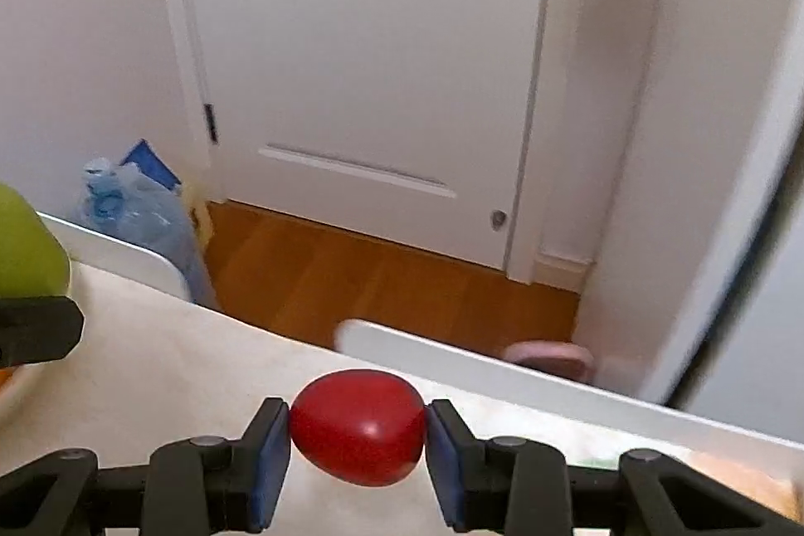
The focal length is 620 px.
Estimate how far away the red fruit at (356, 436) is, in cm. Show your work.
Physical span ≈ 2.5 cm
Edge pixels: (352, 482), (362, 369)
Apparent span = √((362 - 352)² + (482 - 369)²) = 113 px
Depth = focal length × physical span / apparent span = 620 × 2.5 / 113 = 13.7 cm
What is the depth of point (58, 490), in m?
0.078
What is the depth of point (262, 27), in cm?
123.1
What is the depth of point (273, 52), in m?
1.267
